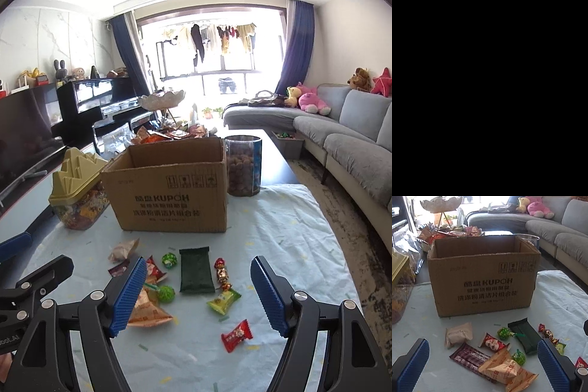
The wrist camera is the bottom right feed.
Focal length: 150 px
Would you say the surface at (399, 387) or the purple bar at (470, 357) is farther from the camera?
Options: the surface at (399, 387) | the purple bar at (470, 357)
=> the purple bar at (470, 357)
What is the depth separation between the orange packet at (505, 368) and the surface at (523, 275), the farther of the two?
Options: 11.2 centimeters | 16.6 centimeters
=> 11.2 centimeters
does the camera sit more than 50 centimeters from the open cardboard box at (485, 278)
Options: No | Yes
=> No
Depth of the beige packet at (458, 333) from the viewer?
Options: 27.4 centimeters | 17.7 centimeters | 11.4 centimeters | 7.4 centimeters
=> 27.4 centimeters
